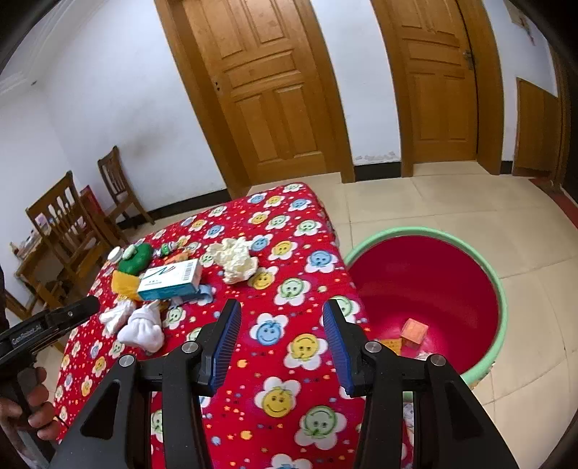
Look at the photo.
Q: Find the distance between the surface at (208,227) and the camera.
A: Somewhere near 16.2 in.
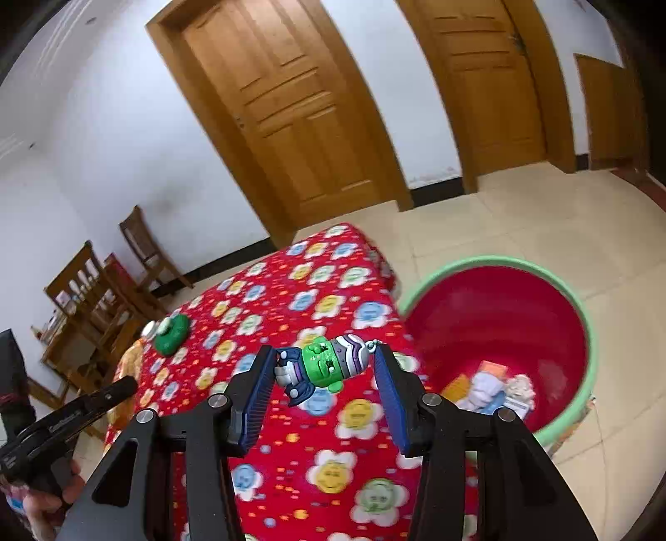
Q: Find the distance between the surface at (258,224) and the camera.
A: Somewhere near 67.6 in.
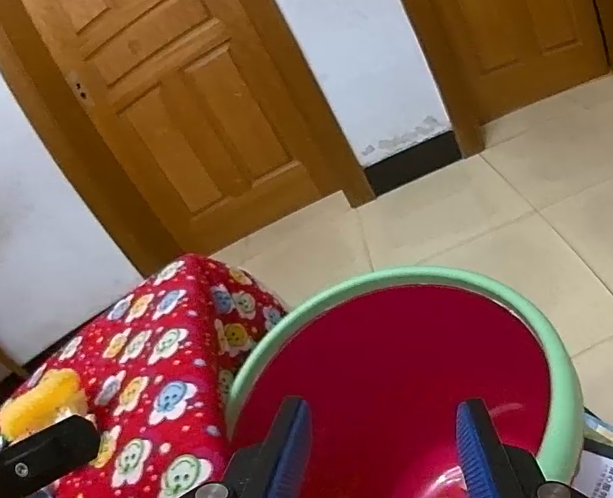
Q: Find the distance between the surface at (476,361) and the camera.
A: Somewhere near 12.1 in.
